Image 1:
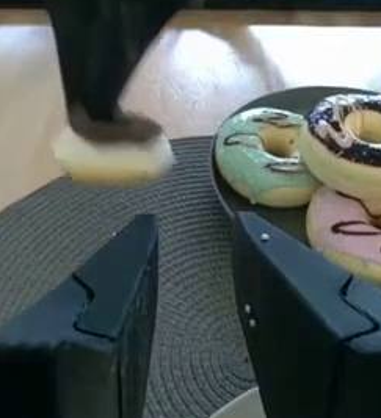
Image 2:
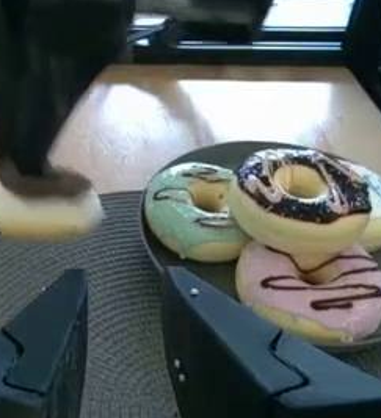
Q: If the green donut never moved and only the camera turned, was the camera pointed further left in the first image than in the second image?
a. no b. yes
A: b
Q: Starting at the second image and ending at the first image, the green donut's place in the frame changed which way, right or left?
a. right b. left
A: a
